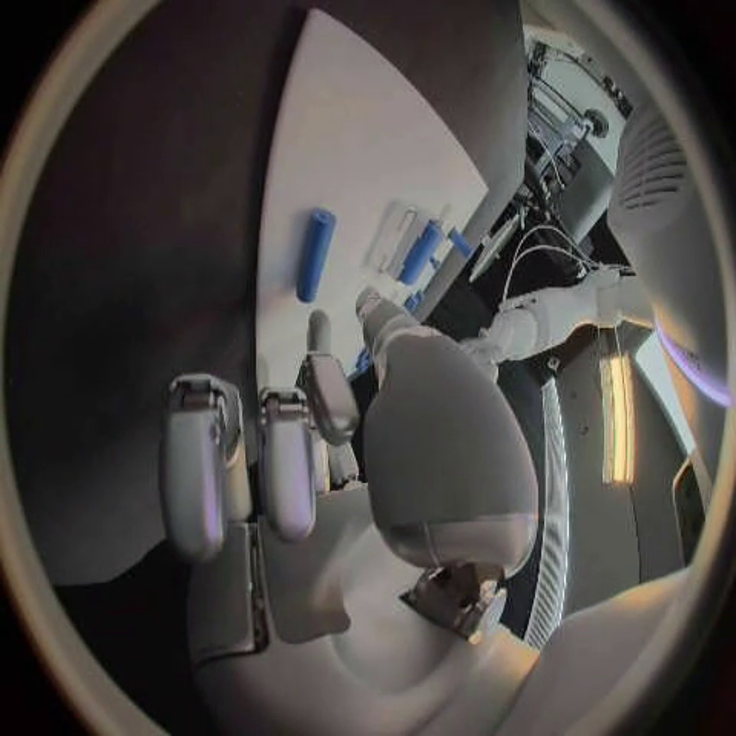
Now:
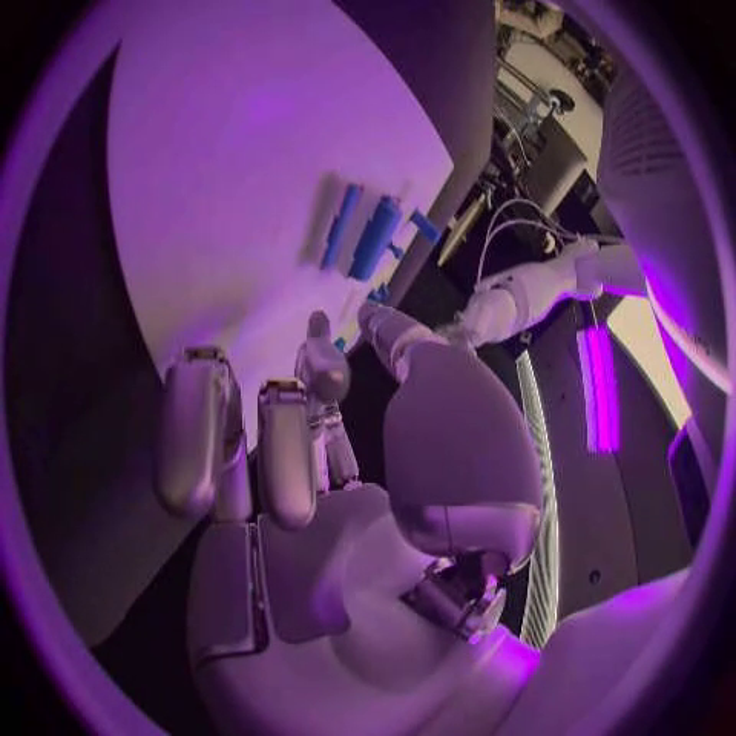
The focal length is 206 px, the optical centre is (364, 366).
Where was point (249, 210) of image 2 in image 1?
[339, 219]
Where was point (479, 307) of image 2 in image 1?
[502, 325]
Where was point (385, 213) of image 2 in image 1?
[431, 233]
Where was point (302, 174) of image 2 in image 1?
[375, 198]
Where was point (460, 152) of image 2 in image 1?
[494, 177]
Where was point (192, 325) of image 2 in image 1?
[283, 295]
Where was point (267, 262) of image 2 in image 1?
[342, 259]
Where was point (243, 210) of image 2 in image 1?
[335, 219]
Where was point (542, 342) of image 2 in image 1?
[568, 371]
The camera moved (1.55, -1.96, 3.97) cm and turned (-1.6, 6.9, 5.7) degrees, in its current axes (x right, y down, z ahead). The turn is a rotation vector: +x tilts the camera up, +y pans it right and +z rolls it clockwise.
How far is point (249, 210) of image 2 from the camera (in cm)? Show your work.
In image 1: (339, 219)
Lens distortion: too large to triangulate
Depth ≈ 7.8 cm
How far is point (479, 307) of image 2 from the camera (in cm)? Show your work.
In image 1: (502, 325)
Lens distortion: too large to triangulate
Depth ≈ 33.5 cm
